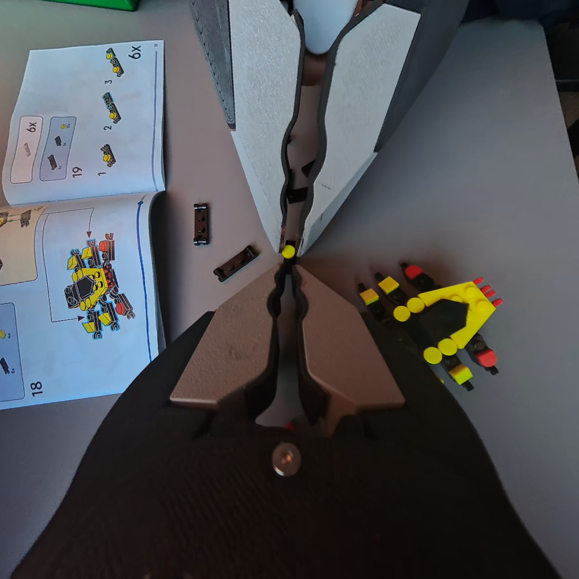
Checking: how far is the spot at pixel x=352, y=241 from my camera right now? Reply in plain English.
160 mm or so.
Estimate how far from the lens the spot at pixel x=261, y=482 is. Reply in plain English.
Around 47 mm.
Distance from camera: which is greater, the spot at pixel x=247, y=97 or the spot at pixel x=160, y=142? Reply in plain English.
Looks like the spot at pixel x=160, y=142.
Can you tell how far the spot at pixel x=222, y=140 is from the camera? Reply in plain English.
About 175 mm.
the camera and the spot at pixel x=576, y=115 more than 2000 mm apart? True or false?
false
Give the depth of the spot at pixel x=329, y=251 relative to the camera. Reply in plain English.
Looks like 158 mm.
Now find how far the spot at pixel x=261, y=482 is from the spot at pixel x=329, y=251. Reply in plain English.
Best guess: 131 mm.
